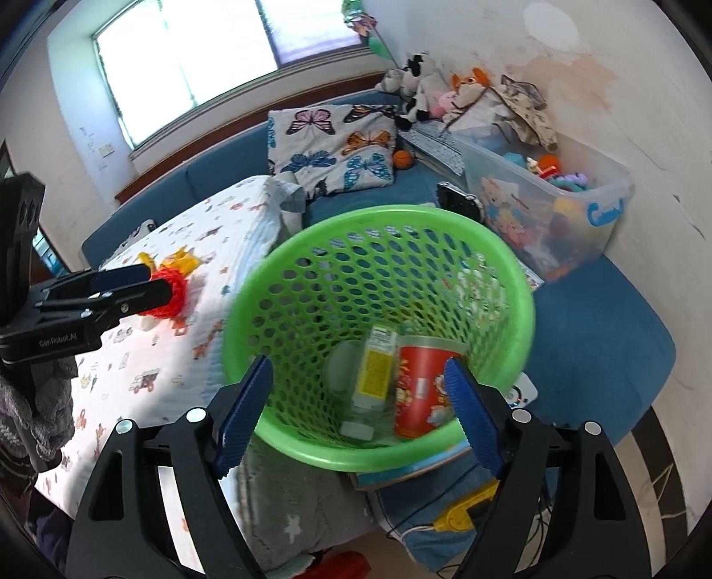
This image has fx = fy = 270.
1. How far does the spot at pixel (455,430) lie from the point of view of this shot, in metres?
0.134
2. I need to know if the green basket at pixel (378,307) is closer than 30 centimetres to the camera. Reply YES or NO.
NO.
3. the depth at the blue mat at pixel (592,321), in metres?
0.414
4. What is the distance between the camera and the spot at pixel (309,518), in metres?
0.188
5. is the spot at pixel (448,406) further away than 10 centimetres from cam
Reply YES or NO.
YES.
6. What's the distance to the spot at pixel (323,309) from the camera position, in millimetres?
360
